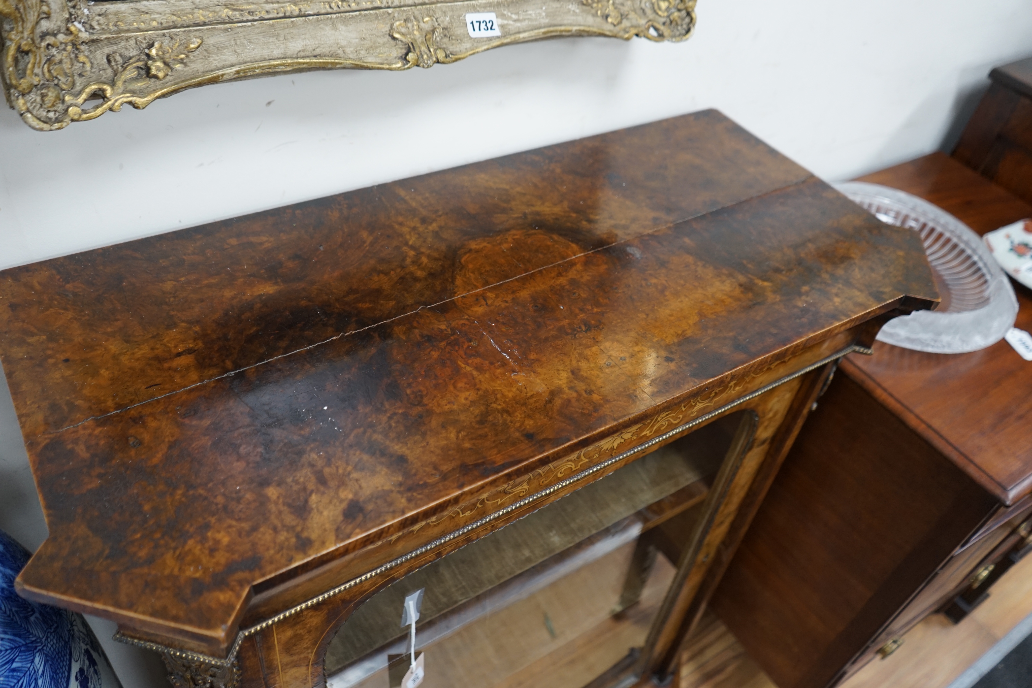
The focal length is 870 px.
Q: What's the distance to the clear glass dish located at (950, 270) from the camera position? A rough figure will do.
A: 1.5 meters
